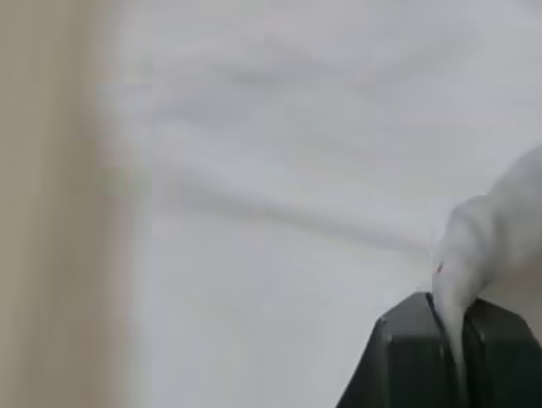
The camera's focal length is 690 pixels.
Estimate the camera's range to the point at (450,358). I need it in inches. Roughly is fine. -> Close to 3 in.
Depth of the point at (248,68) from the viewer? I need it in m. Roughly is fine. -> Looks like 0.24 m.
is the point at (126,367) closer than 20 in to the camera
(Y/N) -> Y
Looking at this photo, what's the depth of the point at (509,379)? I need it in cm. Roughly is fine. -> It's 7 cm away.
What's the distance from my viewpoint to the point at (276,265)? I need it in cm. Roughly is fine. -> Close to 21 cm.
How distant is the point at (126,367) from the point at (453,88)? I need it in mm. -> That's roughly 134 mm.
